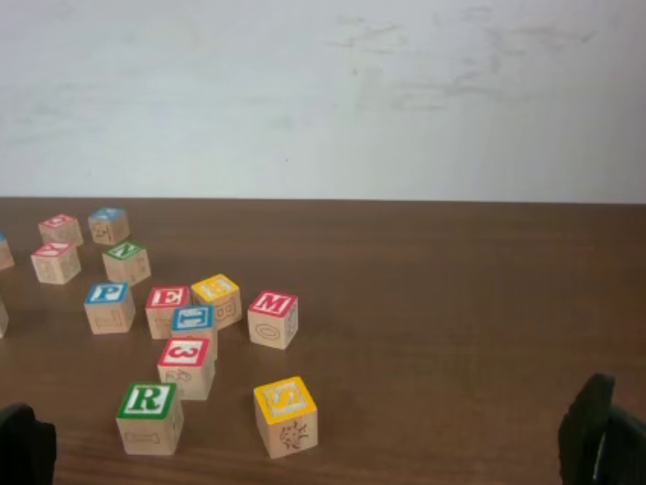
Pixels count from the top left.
What's the distance from my viewpoint to the spot at (219, 69)? -> 56.6cm.
Find the depth of the spot at (114, 277). -> 45.3cm.
Quick one: depth of the spot at (294, 216)? -> 59.1cm.
